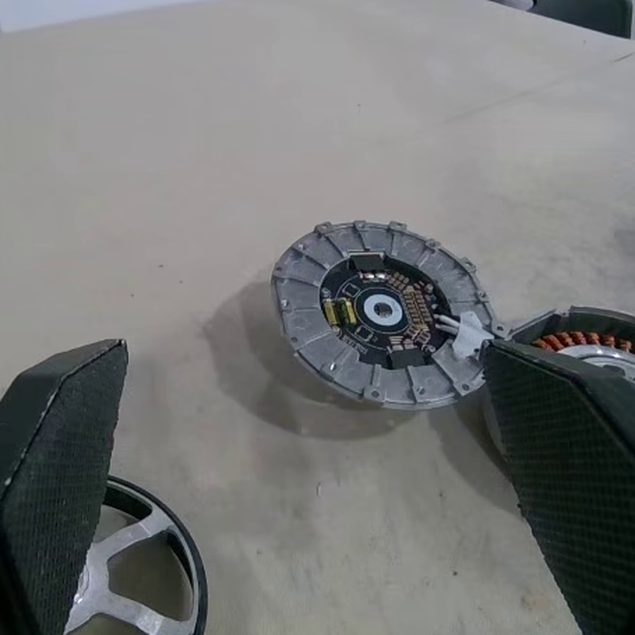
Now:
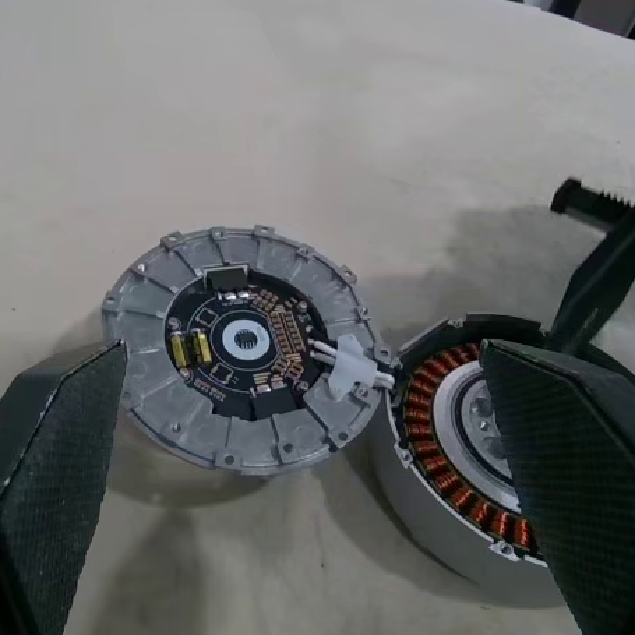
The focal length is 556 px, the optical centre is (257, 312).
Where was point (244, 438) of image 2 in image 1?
[386, 381]
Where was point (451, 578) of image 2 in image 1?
hidden
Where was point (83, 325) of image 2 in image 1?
[236, 297]
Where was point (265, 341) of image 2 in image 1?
[399, 312]
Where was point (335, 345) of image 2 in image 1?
[458, 319]
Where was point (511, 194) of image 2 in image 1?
[613, 214]
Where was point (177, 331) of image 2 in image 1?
[328, 298]
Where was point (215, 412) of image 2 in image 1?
[361, 360]
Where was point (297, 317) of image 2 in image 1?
[425, 296]
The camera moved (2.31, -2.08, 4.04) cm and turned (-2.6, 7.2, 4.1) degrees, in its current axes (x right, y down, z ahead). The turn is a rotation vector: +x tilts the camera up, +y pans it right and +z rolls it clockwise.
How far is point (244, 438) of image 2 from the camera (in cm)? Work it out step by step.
Same point in image 1: (386, 381)
Lens distortion: small
Corrected for the turn = (386, 381) rotated by (2.6, -7.2, -4.1) degrees = (317, 348)
Disparity in y = 348 - 438 = -90 px
Pixels from centre = 348 - 312 = 36 px
Depth = (focal length * move down - pixels from centre * move ahead) / disparity = (556 * (-2.08) - 36 * 4.04) / (-90) = (-1156.48 - 145.44) / (-90) = -1301.92 / (-90) = 14.5 cm
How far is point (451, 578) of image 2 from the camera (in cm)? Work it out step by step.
Same point in image 1: hidden, so can't triangulate
Estimated depth ≈ 14.9 cm
